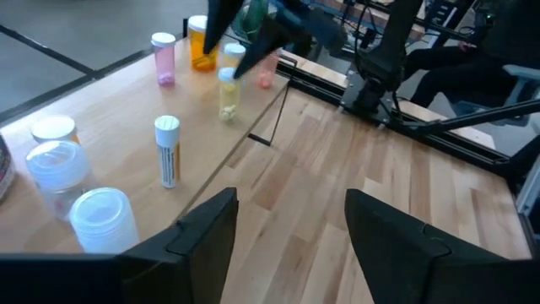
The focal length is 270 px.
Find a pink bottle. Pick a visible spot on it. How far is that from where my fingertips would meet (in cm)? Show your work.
Where the fingertips would meet: at (297, 202), depth ≈ 11.0 cm
Pink bottle: at (163, 58), depth ≈ 34.2 cm
Ahead = object depth - fingertip depth = 34.2 - 11.0 = 23.2 cm
Right of the fingertips ≈ -14.6 cm
Down from the fingertips ≈ -13.9 cm
Distance = √(ahead² + right² + down²) = √(23.2² + (-14.6)² + (-13.9)²) = 30.7 cm
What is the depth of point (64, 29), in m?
2.252
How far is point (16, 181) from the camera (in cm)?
22.5
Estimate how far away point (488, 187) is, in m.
0.612
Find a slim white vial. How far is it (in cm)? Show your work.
Pixel: (167, 151)
Opposite edges: (158, 152), (179, 152)
Size in the image = 179 - 158 = 21 px
Physical size ≈ 1.6 cm
Distance from the camera = focal length × physical size / size in the image = 270 × 1.6 / 21 = 20.6 cm
